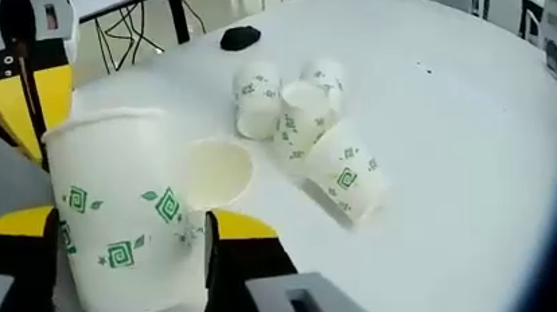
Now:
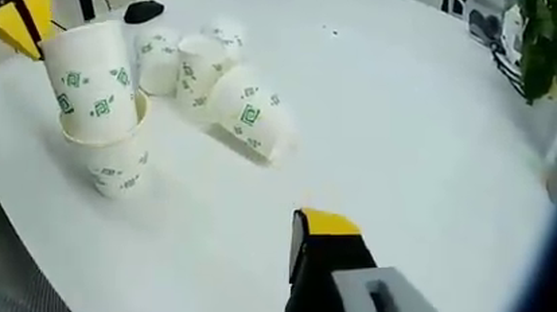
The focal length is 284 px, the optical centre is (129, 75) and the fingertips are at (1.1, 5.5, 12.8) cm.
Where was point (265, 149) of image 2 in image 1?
[355, 214]
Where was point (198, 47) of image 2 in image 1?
[301, 98]
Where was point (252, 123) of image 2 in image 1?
[347, 187]
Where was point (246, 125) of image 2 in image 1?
[341, 188]
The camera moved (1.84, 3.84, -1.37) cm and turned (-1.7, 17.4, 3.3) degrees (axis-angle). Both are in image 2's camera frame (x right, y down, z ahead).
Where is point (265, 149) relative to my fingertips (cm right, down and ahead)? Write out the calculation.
Match in image 1: (355, 214)
Lens distortion: too large to triangulate
Estimated depth ≈ 24.4 cm
Right of the camera ≈ 13.2 cm
Down from the camera ≈ 7.2 cm
Offset = (right, down, depth) − fingertips = (13.2, 7.2, 24.4) − (1.1, 5.5, 12.8) = (12.1, 1.7, 11.6) cm
If I closed now, would that point be between the fingertips? no
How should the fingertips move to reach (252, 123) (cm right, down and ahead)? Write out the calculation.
Match in image 1: (347, 187)
Lens distortion: too large to triangulate
Estimated depth ≈ 25.1 cm
Right of the camera ≈ 11.8 cm
Down from the camera ≈ 4.5 cm
Offset = (right, down, depth) − fingertips = (11.8, 4.5, 25.1) − (1.1, 5.5, 12.8) = (10.7, -1.0, 12.3) cm
If I closed now, would that point be between the fingertips? no
